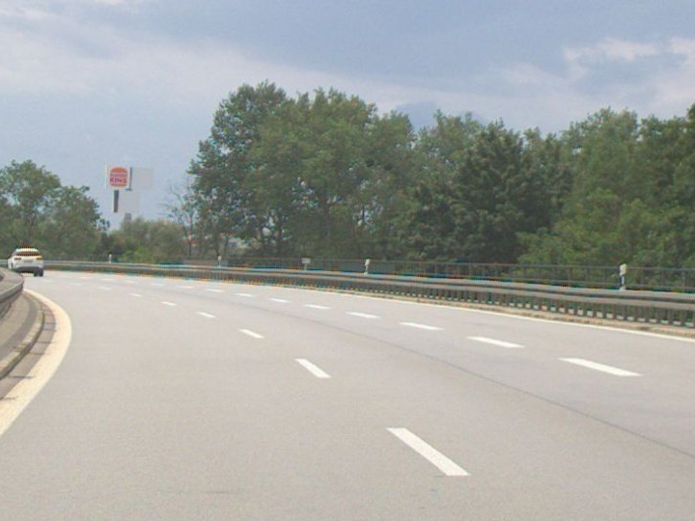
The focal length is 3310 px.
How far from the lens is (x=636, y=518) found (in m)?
18.6

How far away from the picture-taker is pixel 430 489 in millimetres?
20864

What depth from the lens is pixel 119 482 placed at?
2101 cm

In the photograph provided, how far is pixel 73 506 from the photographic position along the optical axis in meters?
19.1

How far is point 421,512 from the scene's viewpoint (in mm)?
18997

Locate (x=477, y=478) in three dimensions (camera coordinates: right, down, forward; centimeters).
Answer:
(85, 142, 2178)

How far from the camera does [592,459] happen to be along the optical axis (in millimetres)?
23716

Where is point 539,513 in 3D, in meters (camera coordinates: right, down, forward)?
(1.10, 1.45, 19.11)

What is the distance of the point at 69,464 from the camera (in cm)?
2317

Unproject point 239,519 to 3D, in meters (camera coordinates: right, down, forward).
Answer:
(-0.60, 1.44, 18.46)

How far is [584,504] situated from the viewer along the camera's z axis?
1946cm

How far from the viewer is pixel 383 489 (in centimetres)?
2081
